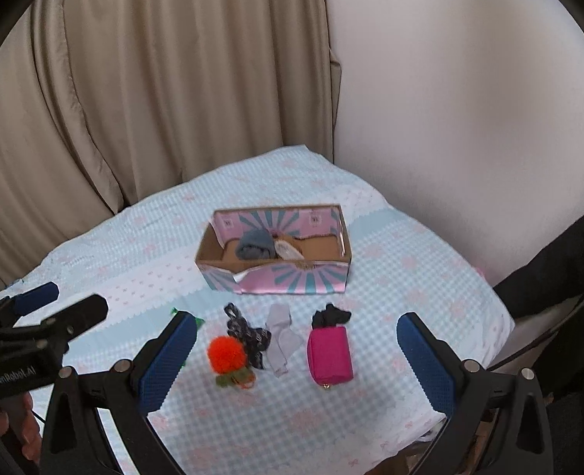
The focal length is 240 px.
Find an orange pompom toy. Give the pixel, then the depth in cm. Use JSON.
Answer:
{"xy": [227, 354], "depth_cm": 34.9}

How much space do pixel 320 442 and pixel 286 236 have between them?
471 millimetres

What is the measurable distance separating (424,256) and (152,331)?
67.7cm

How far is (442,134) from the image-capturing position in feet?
1.864

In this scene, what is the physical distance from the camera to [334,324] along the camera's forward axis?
41.2cm

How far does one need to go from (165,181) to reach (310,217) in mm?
717

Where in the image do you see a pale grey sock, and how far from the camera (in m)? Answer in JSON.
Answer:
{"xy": [281, 340], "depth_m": 0.416}

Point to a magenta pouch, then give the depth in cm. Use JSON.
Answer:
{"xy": [330, 354], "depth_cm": 35.2}

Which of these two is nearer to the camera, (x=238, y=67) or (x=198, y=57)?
(x=198, y=57)

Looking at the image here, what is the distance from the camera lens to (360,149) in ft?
3.124

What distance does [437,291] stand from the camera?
1.489 ft

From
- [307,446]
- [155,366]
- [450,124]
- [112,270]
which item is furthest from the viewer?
[112,270]

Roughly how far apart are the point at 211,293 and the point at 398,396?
444mm

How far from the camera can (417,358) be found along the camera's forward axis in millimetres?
78

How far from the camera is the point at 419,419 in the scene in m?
0.266

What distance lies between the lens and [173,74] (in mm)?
657

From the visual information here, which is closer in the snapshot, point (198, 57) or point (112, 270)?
point (112, 270)

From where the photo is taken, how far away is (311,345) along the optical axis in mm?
372

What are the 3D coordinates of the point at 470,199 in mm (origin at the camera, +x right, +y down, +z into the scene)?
(535, -121, 562)

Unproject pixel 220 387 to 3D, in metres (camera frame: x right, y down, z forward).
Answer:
(-0.131, 0.268, 0.353)

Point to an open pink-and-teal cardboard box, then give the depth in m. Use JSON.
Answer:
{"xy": [280, 282], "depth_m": 0.482}

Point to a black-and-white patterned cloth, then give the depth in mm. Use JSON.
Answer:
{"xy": [247, 333], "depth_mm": 397}

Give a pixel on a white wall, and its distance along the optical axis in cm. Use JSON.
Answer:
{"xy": [469, 118], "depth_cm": 45.6}
